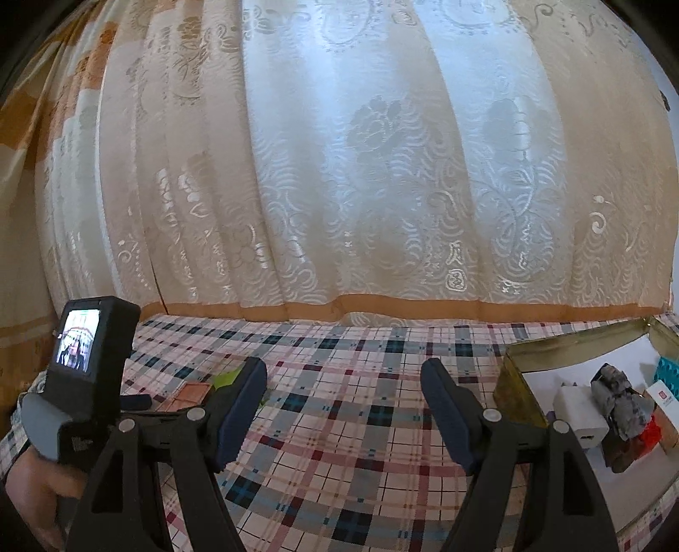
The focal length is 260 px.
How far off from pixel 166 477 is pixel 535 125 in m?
0.515

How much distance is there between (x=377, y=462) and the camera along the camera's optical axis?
0.164 meters

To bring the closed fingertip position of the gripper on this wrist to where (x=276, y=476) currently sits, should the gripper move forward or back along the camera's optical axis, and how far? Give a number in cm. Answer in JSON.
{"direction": "forward", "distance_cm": 2.7}

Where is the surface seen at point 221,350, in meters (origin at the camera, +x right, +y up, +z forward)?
(-0.173, -0.082, 0.337)

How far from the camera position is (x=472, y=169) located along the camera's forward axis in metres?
0.256

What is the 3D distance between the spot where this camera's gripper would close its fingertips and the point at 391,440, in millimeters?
105

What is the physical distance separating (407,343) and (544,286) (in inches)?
8.21

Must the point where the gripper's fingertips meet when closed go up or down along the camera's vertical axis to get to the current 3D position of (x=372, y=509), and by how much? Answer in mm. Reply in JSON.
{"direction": "down", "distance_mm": 106}

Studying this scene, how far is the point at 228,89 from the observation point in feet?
0.848

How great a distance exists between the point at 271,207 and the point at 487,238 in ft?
0.905

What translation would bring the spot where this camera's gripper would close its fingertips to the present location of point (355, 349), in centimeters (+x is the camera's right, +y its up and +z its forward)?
(1.5, -3.2, 18.3)

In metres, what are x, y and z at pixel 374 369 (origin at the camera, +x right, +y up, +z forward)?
(0.035, -0.082, 0.271)

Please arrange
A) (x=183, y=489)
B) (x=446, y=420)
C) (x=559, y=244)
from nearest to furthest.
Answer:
1. (x=183, y=489)
2. (x=446, y=420)
3. (x=559, y=244)

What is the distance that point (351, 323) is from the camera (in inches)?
14.87

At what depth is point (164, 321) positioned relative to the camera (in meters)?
0.451

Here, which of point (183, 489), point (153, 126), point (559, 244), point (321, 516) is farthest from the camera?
point (153, 126)

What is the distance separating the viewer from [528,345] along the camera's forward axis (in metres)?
0.193

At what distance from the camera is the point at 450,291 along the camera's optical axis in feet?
1.053

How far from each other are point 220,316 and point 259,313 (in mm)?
93

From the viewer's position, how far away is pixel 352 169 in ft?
1.032

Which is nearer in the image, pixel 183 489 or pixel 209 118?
pixel 183 489

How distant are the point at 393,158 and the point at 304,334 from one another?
259mm

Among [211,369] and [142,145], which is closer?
[211,369]

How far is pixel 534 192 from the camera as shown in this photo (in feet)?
0.752

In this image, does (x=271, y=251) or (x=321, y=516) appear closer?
(x=321, y=516)

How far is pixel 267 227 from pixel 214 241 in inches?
4.47

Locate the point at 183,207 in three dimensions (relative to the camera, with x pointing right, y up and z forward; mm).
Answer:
(-270, 145, 365)
